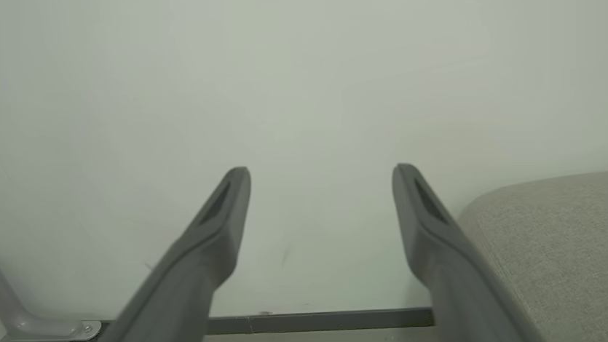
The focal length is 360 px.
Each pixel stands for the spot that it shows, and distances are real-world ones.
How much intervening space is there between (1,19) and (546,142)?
0.771 metres

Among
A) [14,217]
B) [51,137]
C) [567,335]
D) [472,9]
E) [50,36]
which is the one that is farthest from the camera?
[14,217]

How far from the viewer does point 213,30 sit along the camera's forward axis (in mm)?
464

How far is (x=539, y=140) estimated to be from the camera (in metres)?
0.484

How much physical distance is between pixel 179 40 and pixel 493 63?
1.326ft

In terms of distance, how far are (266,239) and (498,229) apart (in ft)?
1.172

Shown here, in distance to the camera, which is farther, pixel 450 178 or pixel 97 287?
pixel 97 287

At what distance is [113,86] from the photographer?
1.692 ft

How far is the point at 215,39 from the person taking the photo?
47.0 cm

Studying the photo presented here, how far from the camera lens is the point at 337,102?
492 millimetres

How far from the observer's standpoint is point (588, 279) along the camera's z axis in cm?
29.4

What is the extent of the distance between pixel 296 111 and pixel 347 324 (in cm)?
42.2

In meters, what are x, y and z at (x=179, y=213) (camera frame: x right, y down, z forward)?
(-0.211, 0.072, 0.609)

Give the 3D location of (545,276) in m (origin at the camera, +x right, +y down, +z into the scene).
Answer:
(0.210, 0.092, 0.315)

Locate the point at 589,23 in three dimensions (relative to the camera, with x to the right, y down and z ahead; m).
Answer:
(0.333, -0.172, 0.411)

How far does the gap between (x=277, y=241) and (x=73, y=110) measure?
1.247ft

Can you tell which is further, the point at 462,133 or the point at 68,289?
the point at 68,289

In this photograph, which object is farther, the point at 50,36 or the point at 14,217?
the point at 14,217

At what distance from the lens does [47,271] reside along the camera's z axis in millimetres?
706

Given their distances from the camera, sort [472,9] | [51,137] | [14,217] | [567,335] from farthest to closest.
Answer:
1. [14,217]
2. [51,137]
3. [472,9]
4. [567,335]

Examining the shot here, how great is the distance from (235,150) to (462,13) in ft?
1.152

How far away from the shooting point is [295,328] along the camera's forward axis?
2.308 feet

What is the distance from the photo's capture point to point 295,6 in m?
0.441
